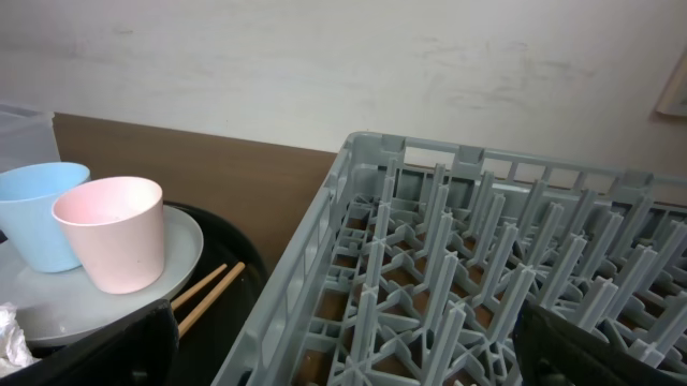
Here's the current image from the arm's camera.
Question: Tell me the sideways distance I'd have to cover to line up with the pale plate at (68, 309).
[a] left by 9.1 in
[b] right by 9.1 in
Answer: a

Question: From this vantage point, how far off is the pale plate?
[a] 16.8 in
[b] 5.3 in
[c] 11.5 in
[d] 7.8 in
Answer: c

Question: sideways offset the blue cup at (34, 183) vs gripper
[a] right by 11.4 in
[b] left by 11.4 in
Answer: b

Question: how far is the blue cup in front of gripper along the direction its pointing
[a] 5.7 in
[b] 8.8 in
[c] 3.6 in
Answer: b

